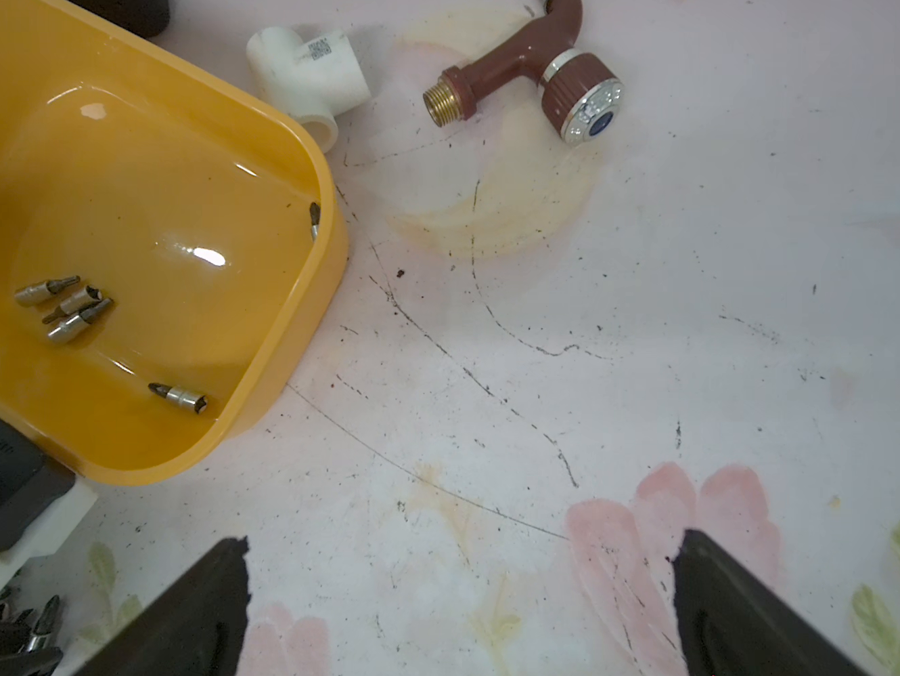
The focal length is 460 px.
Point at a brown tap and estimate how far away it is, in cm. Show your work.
Position in the image: (541, 55)
Endpoints: (500, 45), (602, 130)
Size in the image = sqrt((602 - 500)^2 + (130 - 45)^2) = 133 px
Actual size: about 7.3 cm
Distance from the camera = focal length * actual size / size in the image = 460 * 7.3 / 133 = 25.2 cm
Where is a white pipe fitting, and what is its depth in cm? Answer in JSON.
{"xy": [310, 80], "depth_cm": 24.3}
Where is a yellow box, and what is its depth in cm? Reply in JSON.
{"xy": [31, 151], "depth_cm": 27.9}
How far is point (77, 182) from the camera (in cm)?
27.6
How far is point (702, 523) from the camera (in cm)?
22.7
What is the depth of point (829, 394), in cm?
23.4
